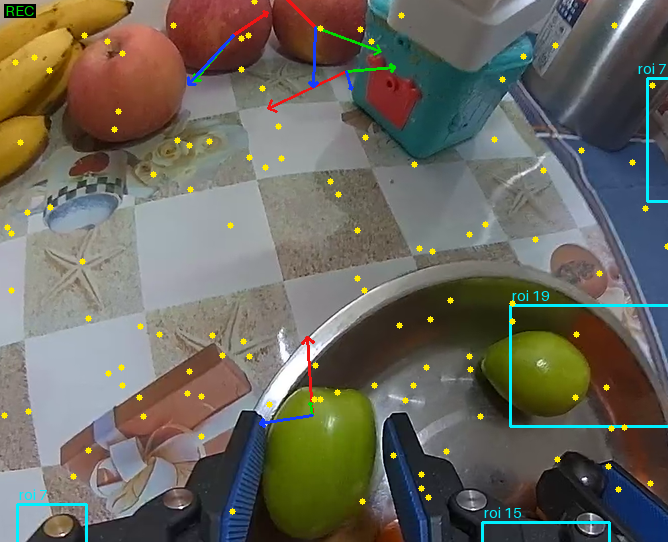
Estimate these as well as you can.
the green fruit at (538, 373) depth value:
15.9 centimeters
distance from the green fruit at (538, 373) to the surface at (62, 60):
30.5 centimeters
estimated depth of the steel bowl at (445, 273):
16.9 centimeters
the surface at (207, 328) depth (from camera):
17.5 centimeters
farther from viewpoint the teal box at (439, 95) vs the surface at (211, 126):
the surface at (211, 126)
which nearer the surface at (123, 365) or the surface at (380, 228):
the surface at (123, 365)
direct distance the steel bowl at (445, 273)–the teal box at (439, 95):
9.8 centimeters
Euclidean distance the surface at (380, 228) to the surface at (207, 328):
10.1 centimeters
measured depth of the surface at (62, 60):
18.0 centimeters
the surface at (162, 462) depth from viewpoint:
14.6 centimeters
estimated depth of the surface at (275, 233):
20.1 centimeters
